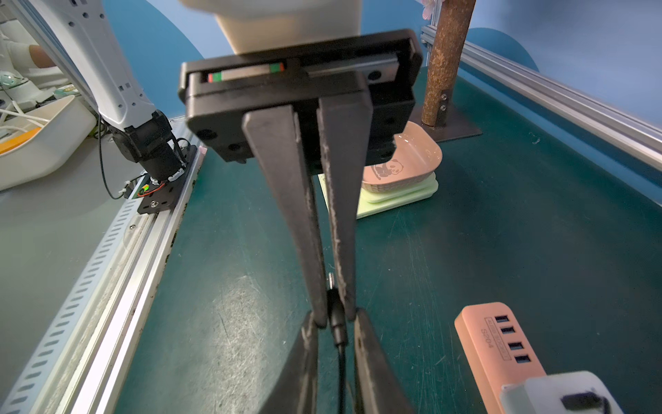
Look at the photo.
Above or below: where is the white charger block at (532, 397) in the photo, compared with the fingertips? below
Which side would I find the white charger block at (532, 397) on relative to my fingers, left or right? right
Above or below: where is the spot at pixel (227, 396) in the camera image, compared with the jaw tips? below
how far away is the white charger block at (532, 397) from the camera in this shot 0.157 m
